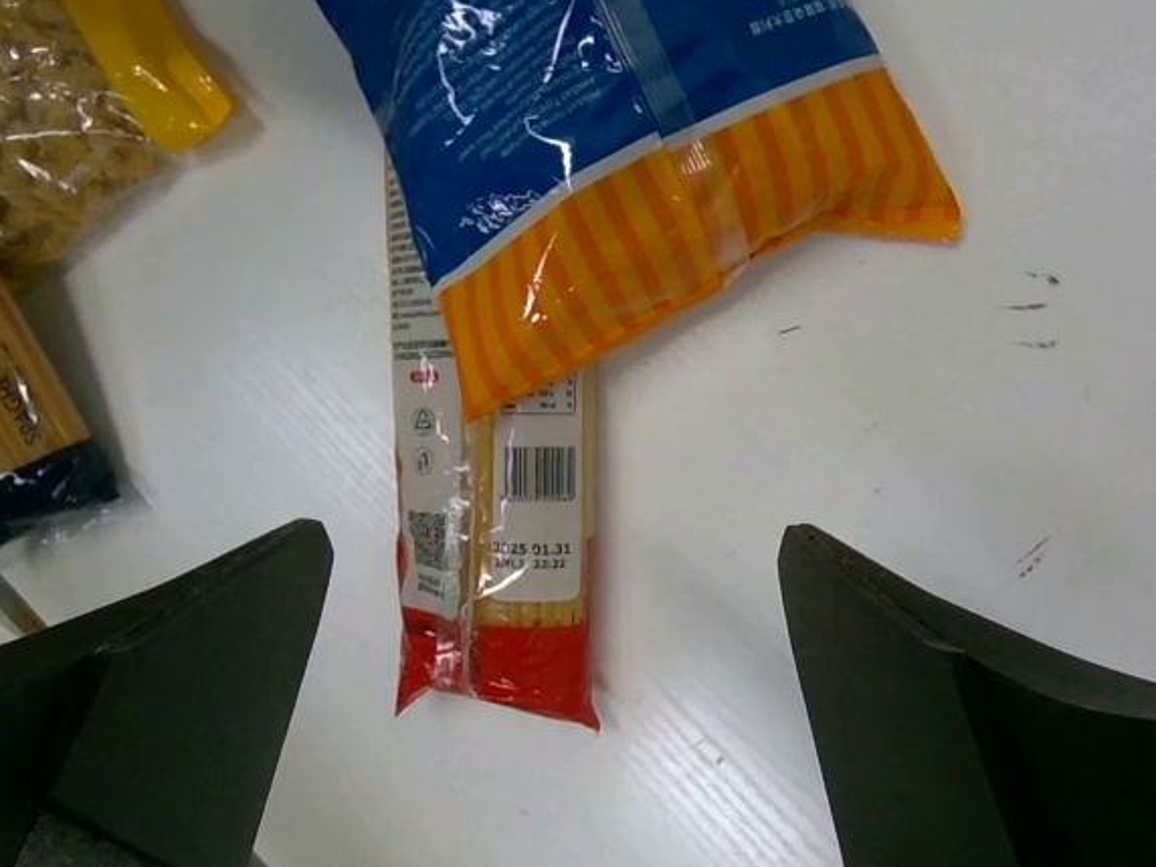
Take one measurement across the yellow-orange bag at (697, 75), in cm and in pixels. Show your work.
Actual size ≈ 15.9 cm
Edge pixels: (402, 184), (858, 17)
Size in the image = √((858 - 402)² + (184 - 17)²) = 486 px
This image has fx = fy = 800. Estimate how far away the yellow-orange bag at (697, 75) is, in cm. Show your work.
Depth = focal length · actual size / size in the image = 800 · 15.9 / 486 = 26.2 cm
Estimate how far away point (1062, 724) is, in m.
0.061
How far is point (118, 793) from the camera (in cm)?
8.5
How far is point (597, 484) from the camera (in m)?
0.315
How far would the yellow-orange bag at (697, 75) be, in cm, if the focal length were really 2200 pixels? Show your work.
Depth = focal length · actual size / size in the image = 2200 · 15.9 / 486 = 72.0 cm
